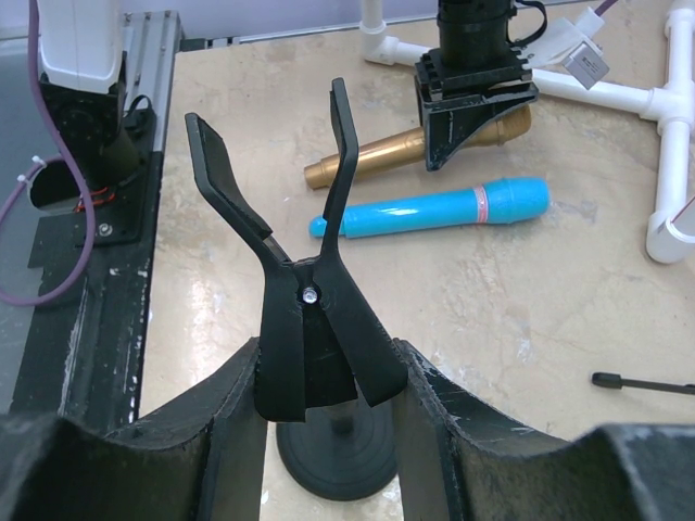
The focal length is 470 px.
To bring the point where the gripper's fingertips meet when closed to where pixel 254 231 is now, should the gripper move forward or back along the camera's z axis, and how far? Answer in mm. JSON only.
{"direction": "back", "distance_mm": 30}

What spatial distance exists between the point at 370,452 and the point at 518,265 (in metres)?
0.23

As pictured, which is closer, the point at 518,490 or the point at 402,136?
the point at 518,490

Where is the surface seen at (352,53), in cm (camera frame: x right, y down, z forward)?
(0.6, -27.9, 63.9)

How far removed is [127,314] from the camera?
0.45 metres

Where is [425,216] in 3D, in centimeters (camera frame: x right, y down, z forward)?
(7.5, -4.3, 46.3)

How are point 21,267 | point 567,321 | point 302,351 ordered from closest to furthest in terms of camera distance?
point 302,351, point 567,321, point 21,267

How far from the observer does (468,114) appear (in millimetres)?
433

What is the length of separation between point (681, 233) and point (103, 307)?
53.8cm

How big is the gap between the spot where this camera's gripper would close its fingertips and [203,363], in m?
0.31

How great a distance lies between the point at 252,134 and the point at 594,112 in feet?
1.34

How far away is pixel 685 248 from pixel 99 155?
560mm

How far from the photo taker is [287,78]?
0.62 m

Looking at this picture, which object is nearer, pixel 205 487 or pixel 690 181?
pixel 205 487

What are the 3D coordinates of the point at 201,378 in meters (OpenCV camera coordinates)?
(-0.131, 0.106, 0.419)

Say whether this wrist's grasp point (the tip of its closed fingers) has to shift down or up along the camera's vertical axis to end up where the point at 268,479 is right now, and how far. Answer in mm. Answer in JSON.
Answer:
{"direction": "down", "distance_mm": 148}

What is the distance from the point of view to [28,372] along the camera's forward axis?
42.0 cm

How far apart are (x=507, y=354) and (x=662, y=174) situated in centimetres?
25.7

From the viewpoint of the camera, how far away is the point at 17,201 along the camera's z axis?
0.52m

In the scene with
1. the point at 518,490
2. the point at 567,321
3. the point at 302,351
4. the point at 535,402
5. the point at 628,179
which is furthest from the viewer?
the point at 628,179

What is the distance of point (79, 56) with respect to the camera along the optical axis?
38.4 centimetres

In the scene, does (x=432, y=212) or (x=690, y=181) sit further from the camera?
(x=690, y=181)

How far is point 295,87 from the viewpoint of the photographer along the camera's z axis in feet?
2.00

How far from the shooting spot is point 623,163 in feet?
1.71

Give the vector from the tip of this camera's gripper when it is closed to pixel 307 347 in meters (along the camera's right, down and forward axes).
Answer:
(-0.005, -0.007, -0.032)

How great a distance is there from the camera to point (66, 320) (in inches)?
17.53

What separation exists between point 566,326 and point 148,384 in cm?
38.1
